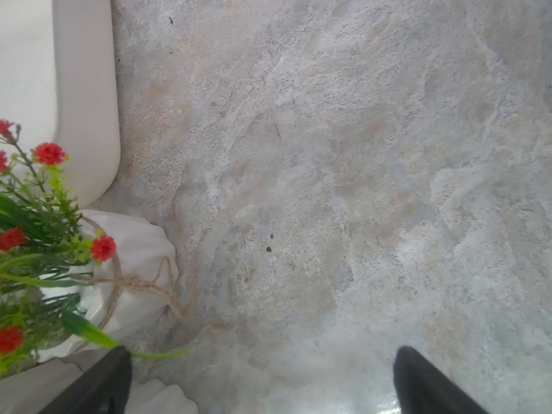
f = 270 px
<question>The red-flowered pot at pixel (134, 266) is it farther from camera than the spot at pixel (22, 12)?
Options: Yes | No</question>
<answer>No</answer>
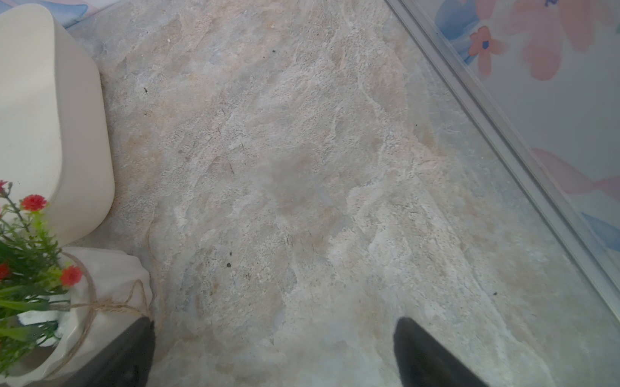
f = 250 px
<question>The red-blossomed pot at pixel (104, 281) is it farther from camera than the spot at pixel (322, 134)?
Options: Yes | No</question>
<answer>No</answer>
